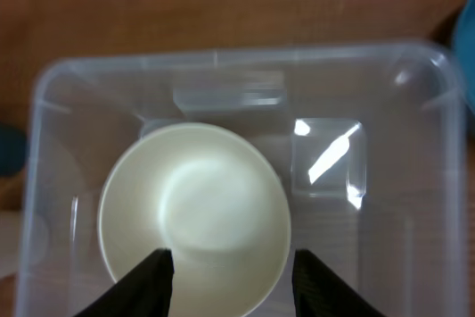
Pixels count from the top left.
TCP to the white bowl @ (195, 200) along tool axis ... 17 cm
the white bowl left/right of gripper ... left
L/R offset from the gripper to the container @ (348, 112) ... right by 11 cm
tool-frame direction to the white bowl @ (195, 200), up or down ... down
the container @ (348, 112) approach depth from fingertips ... 19 cm
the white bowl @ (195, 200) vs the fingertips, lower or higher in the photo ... higher
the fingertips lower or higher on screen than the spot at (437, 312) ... higher
